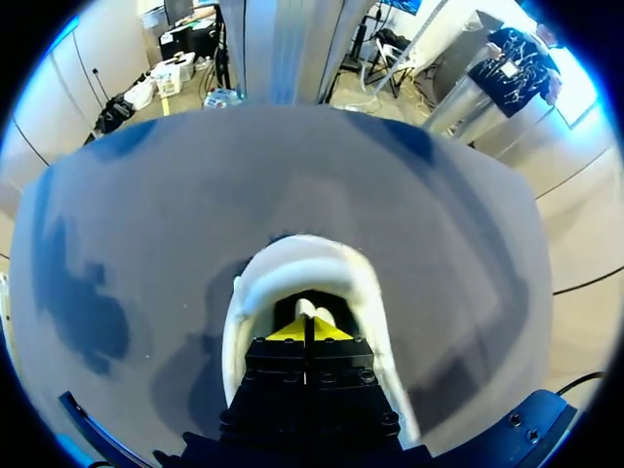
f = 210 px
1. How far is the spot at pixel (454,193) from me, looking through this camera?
approx. 24.7 cm
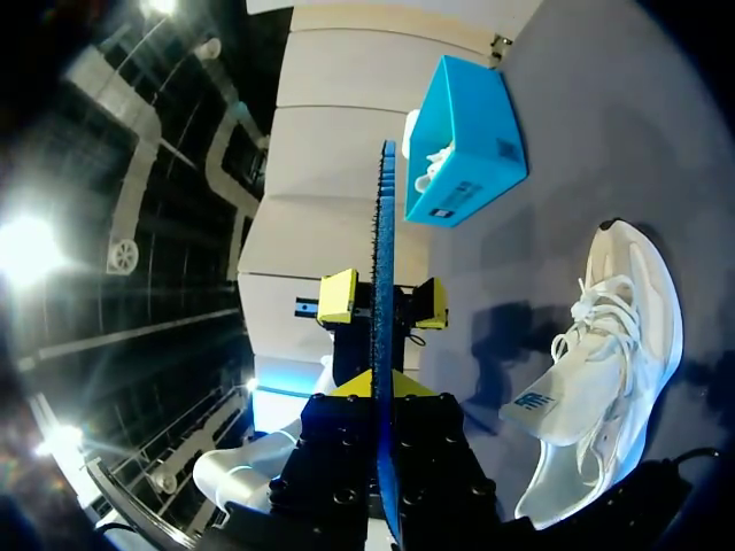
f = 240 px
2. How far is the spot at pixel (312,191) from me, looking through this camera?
approx. 181.7 cm
